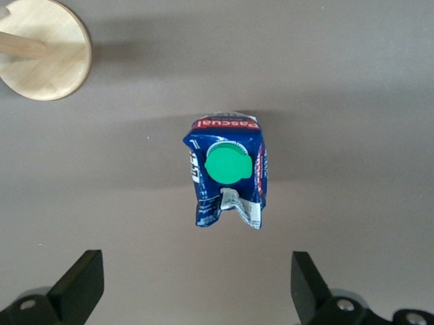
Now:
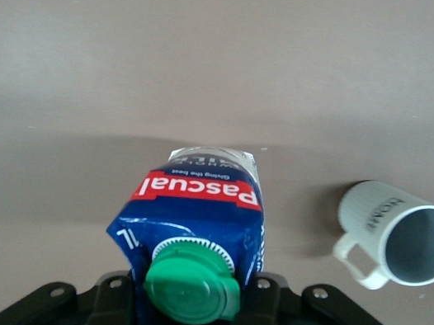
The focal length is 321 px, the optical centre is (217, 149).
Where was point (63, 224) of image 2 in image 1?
[314, 194]
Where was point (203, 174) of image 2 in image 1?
moved
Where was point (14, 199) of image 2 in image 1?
[276, 178]
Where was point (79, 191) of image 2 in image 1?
[328, 165]
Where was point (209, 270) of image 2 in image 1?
moved
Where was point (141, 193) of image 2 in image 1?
moved
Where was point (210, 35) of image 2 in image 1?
out of view
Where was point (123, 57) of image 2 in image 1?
[363, 48]
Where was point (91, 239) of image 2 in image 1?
[338, 204]
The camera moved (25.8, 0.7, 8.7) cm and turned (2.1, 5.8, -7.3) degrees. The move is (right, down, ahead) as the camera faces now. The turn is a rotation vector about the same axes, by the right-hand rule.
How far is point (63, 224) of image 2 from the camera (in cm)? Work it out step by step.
Same point in image 1: (314, 194)
Lens distortion: small
With the camera's turn undone = (314, 194) rotated by (-2.1, -5.8, 7.3) degrees = (273, 215)
Disparity in x = 273 - 63 = 210 px
Pixels from centre = 273 - 217 = 56 px
Depth = (focal length * move right - pixels from centre * move ahead) / disparity = (321 * 25.8 - 56 * 8.7) / 210 = (8281.8 - 487.2) / 210 = 7794.6 / 210 = 37.1 cm
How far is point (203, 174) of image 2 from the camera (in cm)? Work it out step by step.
Same point in image 1: it moved, so can't triangulate
Depth by eye: about 14.7 cm
